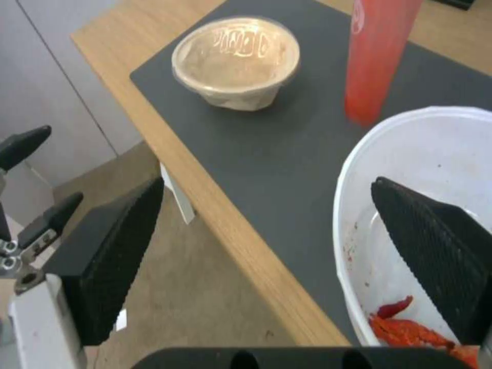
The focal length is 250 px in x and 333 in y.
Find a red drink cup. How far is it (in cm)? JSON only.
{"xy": [382, 22], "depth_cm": 27.6}
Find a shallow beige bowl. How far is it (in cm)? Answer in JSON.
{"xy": [236, 60], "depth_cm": 44.4}
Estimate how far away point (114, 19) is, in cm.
65.2
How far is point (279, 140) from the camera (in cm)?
38.9
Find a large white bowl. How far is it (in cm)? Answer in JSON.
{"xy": [434, 150], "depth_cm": 27.8}
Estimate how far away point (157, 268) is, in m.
1.187
